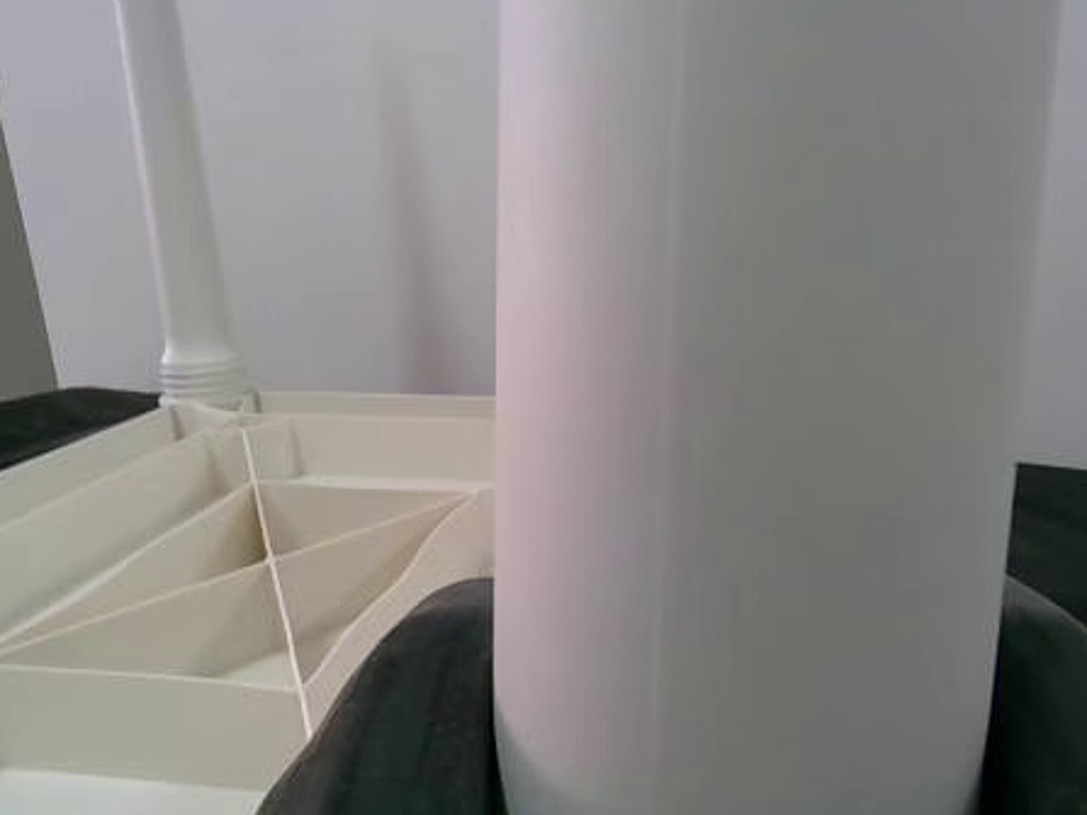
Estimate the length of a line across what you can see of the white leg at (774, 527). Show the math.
Actual size ≈ 3.2 cm
Endpoints: (498, 524), (1004, 530)
Size in the image = √((1004 - 498)² + (530 - 524)²) = 506 px
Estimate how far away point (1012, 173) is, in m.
0.06
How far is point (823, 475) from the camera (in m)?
0.06
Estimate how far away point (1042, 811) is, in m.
0.06
